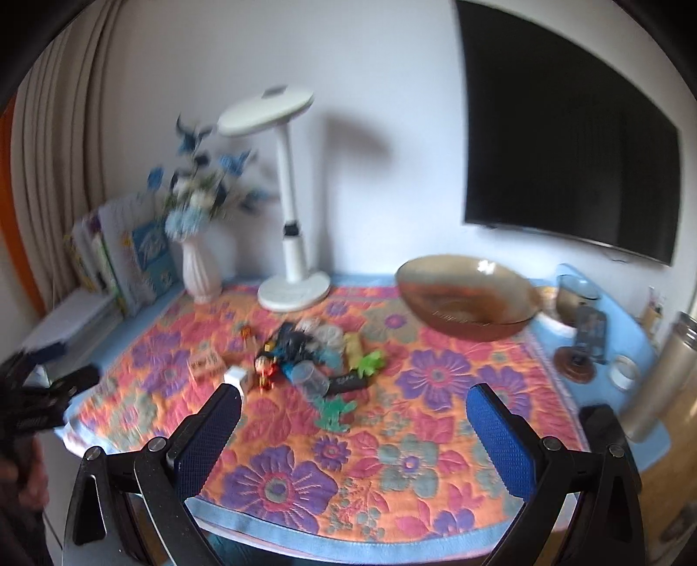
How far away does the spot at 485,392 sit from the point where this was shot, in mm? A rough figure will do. around 96 millimetres
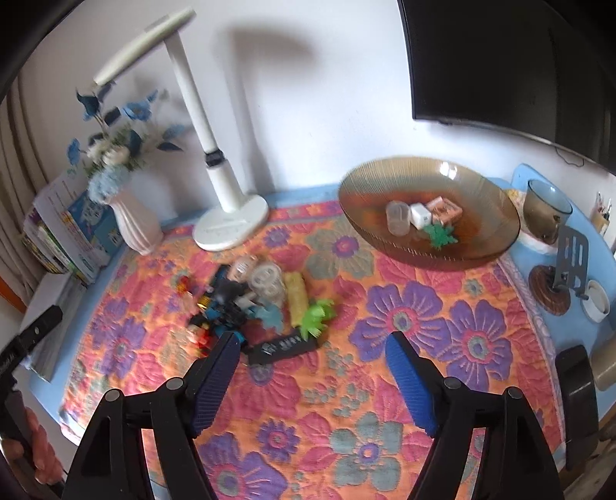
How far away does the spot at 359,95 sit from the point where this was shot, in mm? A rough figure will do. around 352 millimetres
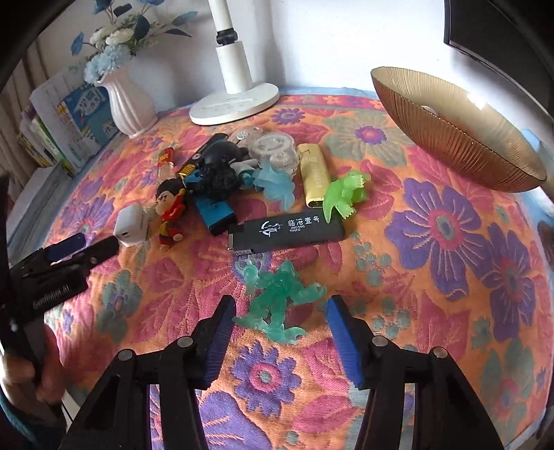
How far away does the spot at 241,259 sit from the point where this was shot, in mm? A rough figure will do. around 151 millimetres
